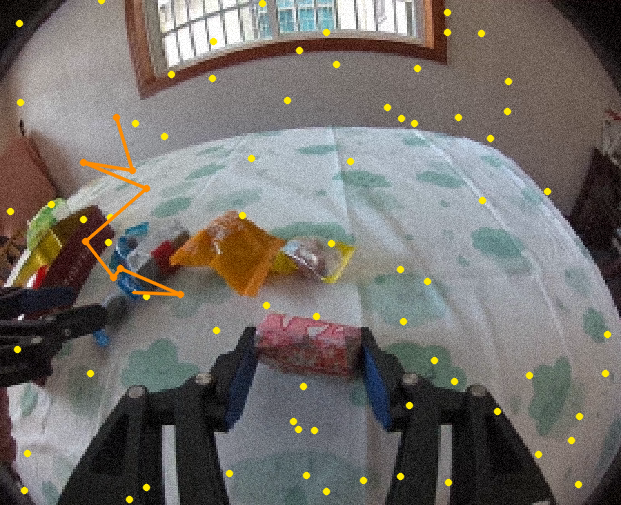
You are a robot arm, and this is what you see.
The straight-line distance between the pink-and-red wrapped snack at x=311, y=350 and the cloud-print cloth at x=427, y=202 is 7.9 inches.
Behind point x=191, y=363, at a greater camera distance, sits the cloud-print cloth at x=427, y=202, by 3.5 inches.
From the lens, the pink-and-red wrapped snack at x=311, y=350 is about 3.9 inches away.
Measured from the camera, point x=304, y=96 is 33.9 inches away.
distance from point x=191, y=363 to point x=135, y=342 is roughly 2.2 inches
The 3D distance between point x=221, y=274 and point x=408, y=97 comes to 44.5 inches.
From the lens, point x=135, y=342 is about 5.5 inches away.
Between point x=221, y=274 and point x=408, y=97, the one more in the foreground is point x=221, y=274.
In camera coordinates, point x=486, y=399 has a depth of 2.2 inches.
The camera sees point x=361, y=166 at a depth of 11.0 inches.
